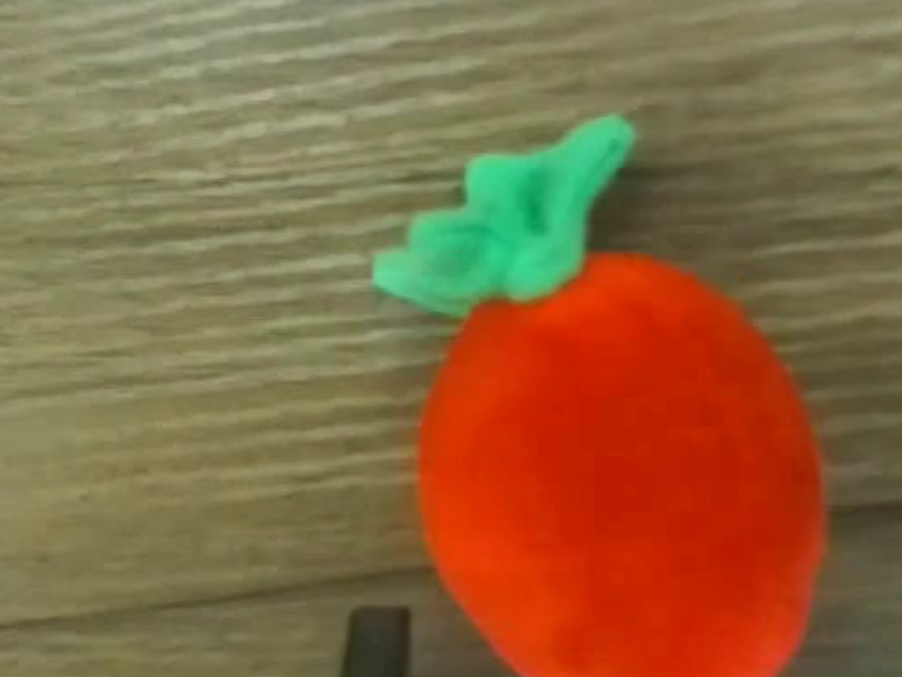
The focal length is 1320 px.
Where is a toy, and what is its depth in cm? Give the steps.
Pixel: (629, 492)
Edge pixels: (427, 549), (760, 337)
Size in pixels = √((760 − 427)² + (549 − 337)²) = 395 px
Actual size ≈ 5.4 cm
Depth = focal length × actual size ÷ size in pixels = 1320 × 5.4 ÷ 395 = 18.0 cm
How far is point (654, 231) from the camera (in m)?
0.188
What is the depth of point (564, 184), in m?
0.174
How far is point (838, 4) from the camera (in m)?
0.176
